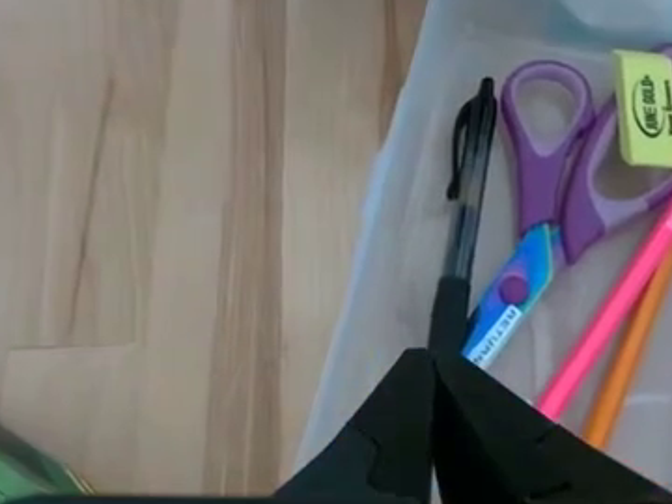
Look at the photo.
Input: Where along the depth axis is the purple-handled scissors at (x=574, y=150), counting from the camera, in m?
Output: 0.218 meters
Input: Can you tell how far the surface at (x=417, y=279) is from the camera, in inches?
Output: 8.2 inches
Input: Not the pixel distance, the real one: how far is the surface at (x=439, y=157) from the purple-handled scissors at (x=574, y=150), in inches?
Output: 1.9 inches
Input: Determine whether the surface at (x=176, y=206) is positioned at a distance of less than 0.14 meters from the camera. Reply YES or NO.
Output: NO
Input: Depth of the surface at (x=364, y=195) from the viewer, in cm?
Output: 22.4 centimeters
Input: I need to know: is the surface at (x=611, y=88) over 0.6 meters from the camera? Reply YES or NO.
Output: NO
